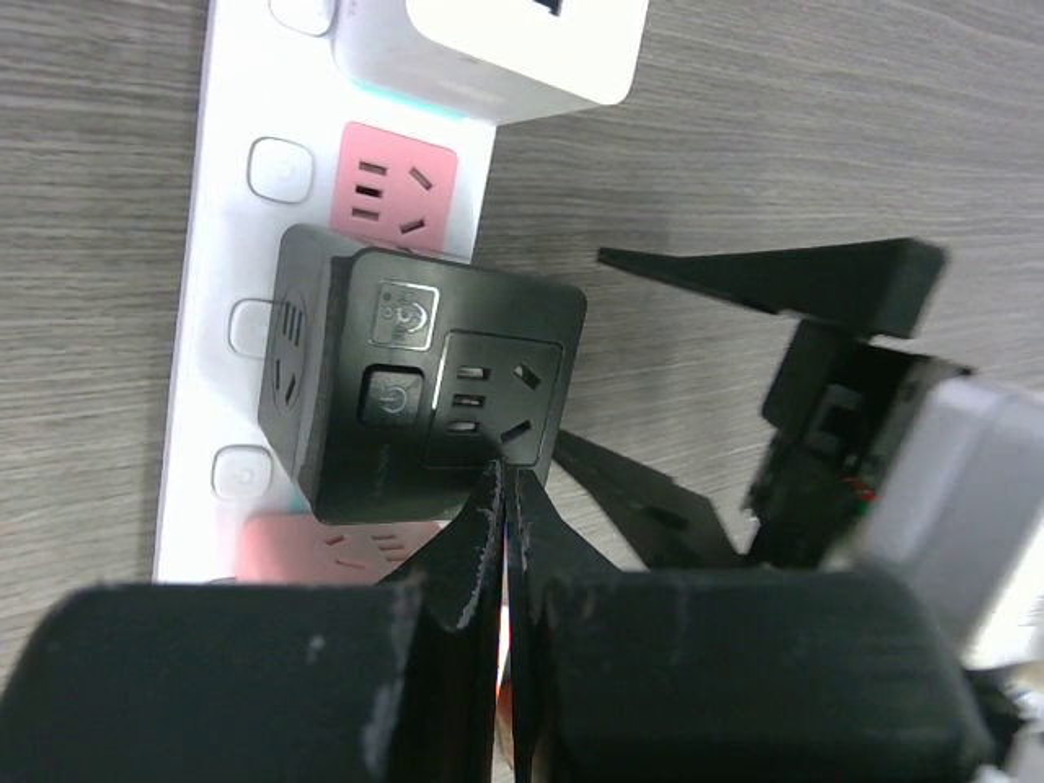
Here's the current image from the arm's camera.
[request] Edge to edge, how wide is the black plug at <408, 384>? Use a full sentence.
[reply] The physical width of the black plug at <408, 384> comes out to 3.0 in.
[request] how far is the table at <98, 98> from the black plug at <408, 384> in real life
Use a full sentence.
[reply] The segment joining the black plug at <408, 384> and the table at <98, 98> has a length of 4.7 in.
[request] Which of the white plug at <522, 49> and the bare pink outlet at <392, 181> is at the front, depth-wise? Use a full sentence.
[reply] Of the white plug at <522, 49> and the bare pink outlet at <392, 181>, nearest the camera position is the white plug.
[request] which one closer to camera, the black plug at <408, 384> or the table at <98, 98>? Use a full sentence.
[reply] Comparing the black plug at <408, 384> and the table at <98, 98>, the smaller distance from the camera belongs to the black plug.
